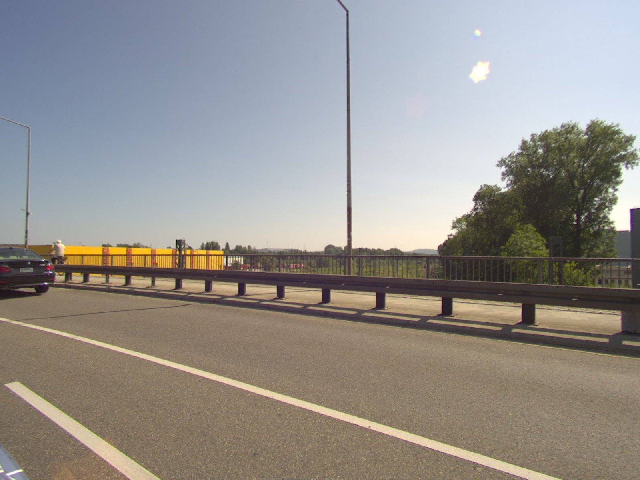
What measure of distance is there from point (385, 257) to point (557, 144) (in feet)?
270

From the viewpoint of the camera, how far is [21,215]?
74.8 ft

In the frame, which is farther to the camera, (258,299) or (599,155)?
(599,155)

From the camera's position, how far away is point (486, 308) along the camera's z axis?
8241 millimetres

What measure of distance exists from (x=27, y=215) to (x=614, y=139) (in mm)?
92467

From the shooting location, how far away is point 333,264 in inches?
471

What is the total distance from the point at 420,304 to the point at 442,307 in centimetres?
68

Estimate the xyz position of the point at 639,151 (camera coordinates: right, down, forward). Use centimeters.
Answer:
(5895, -1599, 7702)

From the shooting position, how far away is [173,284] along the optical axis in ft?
46.1

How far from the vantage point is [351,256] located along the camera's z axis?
462 inches

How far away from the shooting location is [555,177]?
7910 centimetres

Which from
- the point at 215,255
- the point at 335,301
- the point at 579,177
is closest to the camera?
the point at 335,301

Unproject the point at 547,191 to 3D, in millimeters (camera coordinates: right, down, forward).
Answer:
(43249, -9030, 78656)

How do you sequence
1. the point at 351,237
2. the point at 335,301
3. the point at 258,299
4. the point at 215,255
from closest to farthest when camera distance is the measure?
1. the point at 335,301
2. the point at 258,299
3. the point at 351,237
4. the point at 215,255

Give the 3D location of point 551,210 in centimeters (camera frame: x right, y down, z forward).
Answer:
(4509, -564, 8059)

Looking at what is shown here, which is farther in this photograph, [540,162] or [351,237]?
[540,162]

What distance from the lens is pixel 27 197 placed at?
22761 mm

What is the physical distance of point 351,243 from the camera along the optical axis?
39.5ft

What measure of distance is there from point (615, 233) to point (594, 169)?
517 inches

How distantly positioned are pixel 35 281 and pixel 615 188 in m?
98.5

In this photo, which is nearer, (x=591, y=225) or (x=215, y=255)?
(x=215, y=255)

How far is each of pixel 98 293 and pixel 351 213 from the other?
8.31m

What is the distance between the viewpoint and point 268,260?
44.4 feet
